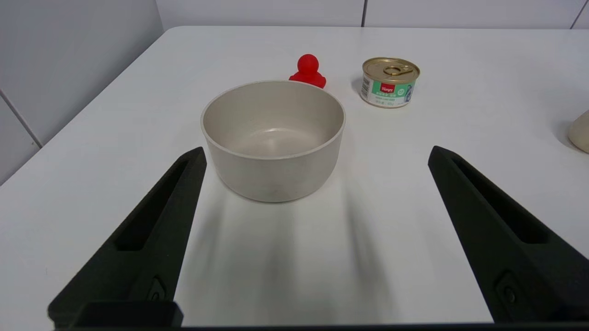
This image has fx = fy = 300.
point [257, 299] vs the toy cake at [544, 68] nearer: toy cake not visible
range the duck at [308, 71] to point [367, 254]: 23.2cm
